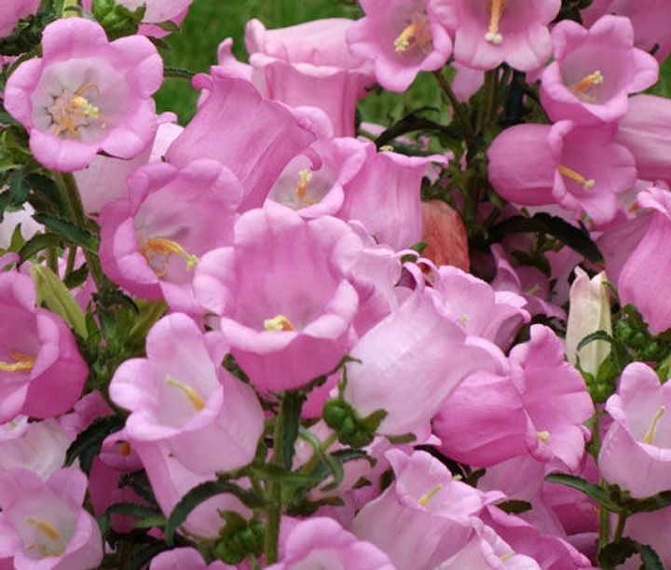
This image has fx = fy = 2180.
[INFO] sensor-to-green stem @ (276, 489) distance: 58.9 cm
[INFO] the bell-shaped bloom @ (283, 295) width across: 4.9 cm
[INFO] lens-to-stigma @ (164, 254) distance: 65.8 cm
